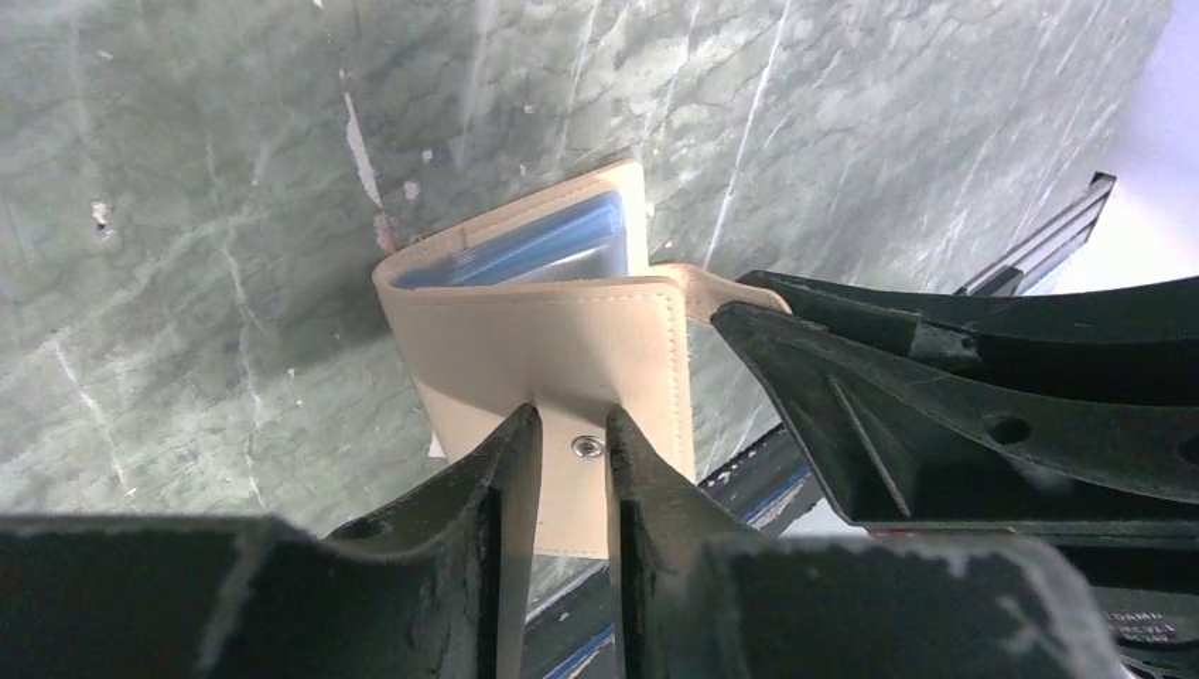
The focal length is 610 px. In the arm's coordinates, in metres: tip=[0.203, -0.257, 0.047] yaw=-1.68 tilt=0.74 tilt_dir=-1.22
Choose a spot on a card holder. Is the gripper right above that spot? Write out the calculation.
Card holder: at (571, 345)
Going straight down, the gripper lands at: (572, 414)
Error right in the image ≈ 0.000 m
Error up in the image ≈ 0.020 m
Image right, in the arm's axes = (cos(yaw), sin(yaw)) = (cos(-1.68), sin(-1.68)) = (-0.109, -0.994)
Image up, in the arm's axes = (-sin(yaw), cos(yaw)) = (0.994, -0.109)
Move = error right · image right + error up · image up = 0.000 · (-0.109, -0.994) + 0.020 · (0.994, -0.109) = (0.020, -0.002) m
New position = tip + move = (0.203, -0.257) + (0.020, -0.002) = (0.223, -0.259) m
Length of the move = √(0.020² + (-0.002)²) = 0.02010 m
Lined up (within 0.02 m)? 0.02010 ≥ 0.02, so no
